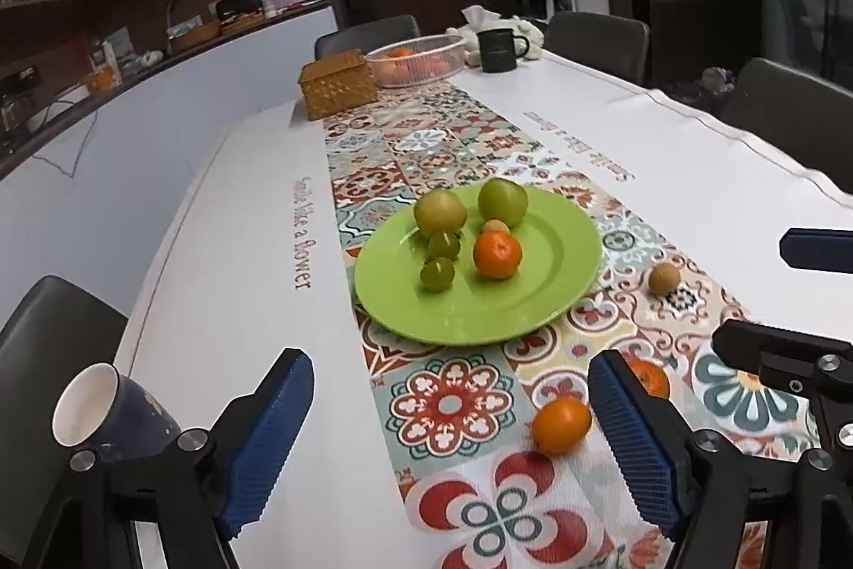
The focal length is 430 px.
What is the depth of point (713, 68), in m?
2.008
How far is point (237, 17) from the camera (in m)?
1.620
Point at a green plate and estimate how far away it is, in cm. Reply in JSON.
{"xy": [561, 244], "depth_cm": 37.4}
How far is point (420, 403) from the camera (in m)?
0.281
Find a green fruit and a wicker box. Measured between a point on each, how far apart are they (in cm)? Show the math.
Green fruit: at (503, 201), depth ≈ 39.4 cm
Wicker box: at (337, 82), depth ≈ 85.2 cm
Difference across the image ≈ 42.3 cm
Depth difference = 85.2 - 39.4 = 45.8 cm
Total distance = sqrt(difference across the image^2 + depth difference^2) = sqrt(42.3^2 + 45.8^2) = 62.3 cm
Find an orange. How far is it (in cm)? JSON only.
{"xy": [561, 424], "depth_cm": 22.2}
